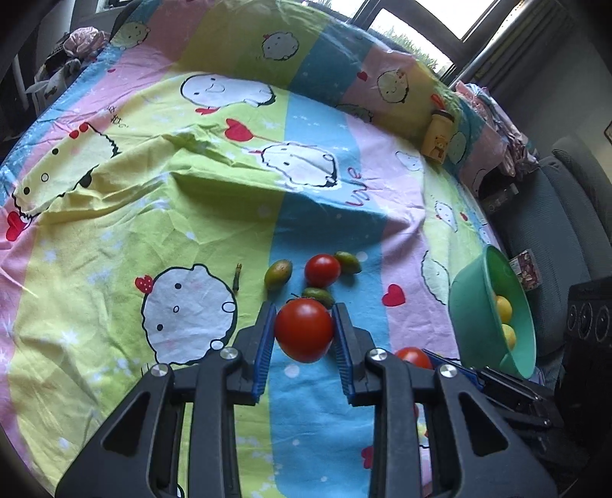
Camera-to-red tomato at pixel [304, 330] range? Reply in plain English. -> By my estimate, the red tomato at pixel [304, 330] is 105 mm from the camera.
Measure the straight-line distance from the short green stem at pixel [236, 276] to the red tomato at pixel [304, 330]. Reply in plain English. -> The short green stem at pixel [236, 276] and the red tomato at pixel [304, 330] are 92 mm apart.
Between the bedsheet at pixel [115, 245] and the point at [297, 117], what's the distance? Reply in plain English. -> The distance separating the bedsheet at pixel [115, 245] and the point at [297, 117] is roughly 325 mm.
